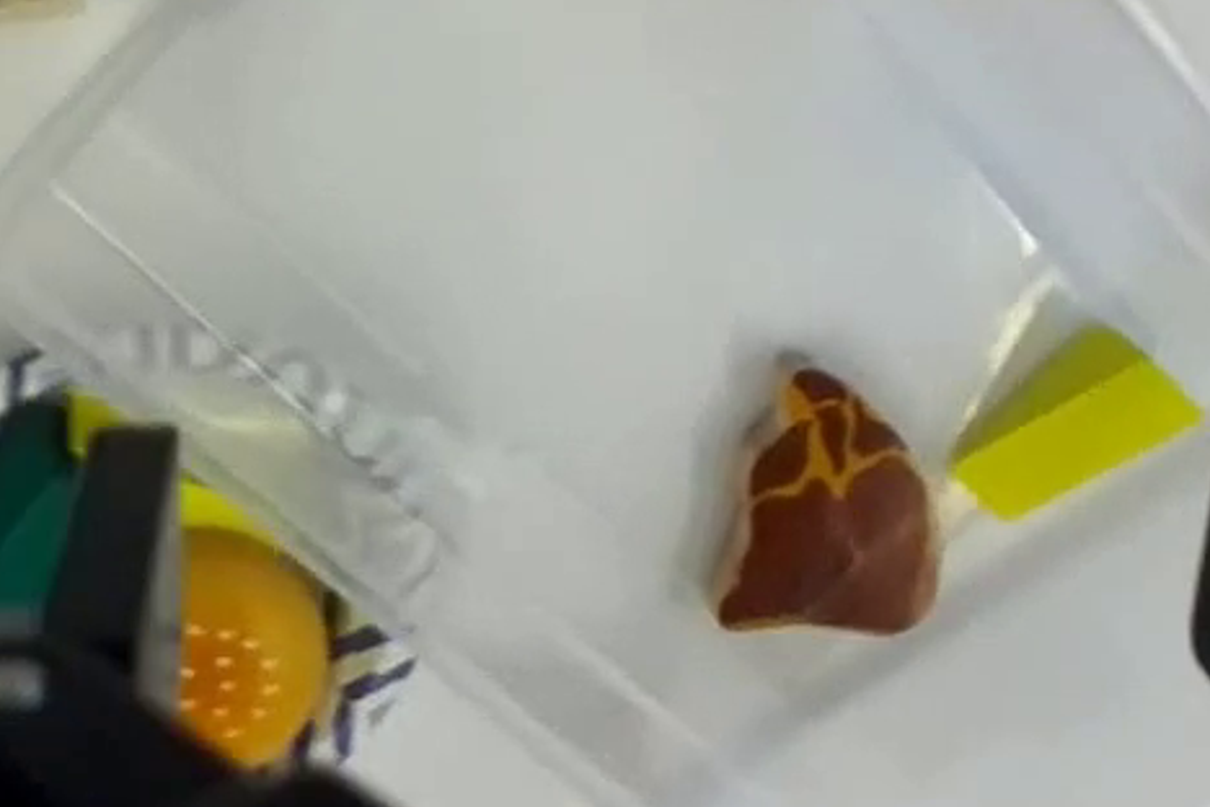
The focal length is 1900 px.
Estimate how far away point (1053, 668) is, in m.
0.580
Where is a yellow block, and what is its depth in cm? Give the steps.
Pixel: (1092, 407)
Edges: (991, 508), (1151, 365)
Apparent size = sqrt((1151 - 991)^2 + (508 - 365)^2) = 215 px
Physical size: about 5.9 cm
Distance = focal length * physical size / apparent size = 1900 * 5.9 / 215 = 52.1 cm
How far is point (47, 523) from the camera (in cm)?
46.7
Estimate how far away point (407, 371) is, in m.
0.507
